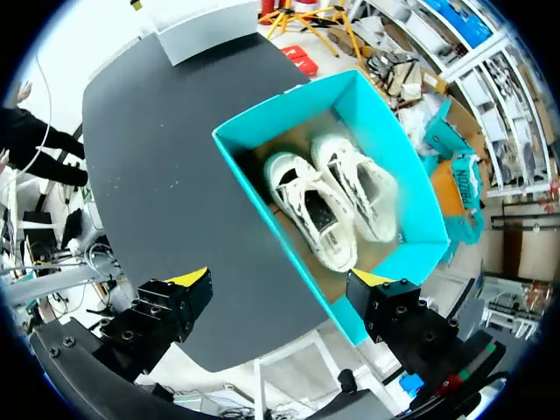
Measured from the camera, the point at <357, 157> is 31 centimeters away.
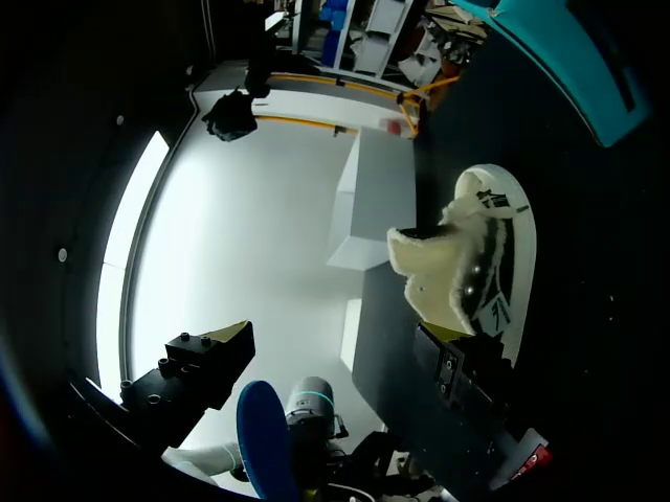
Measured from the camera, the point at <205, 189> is 161 centimeters away.
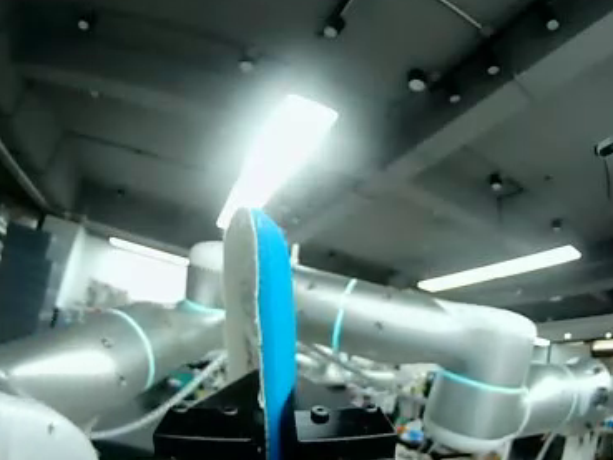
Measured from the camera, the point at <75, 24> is 222 centimeters away.
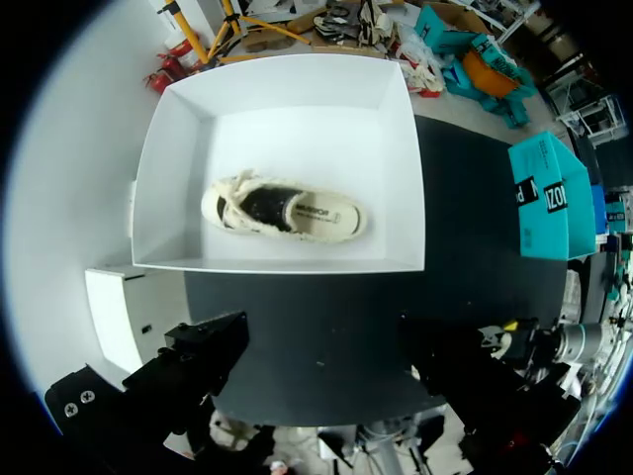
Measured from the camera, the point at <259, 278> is 34 centimeters away.
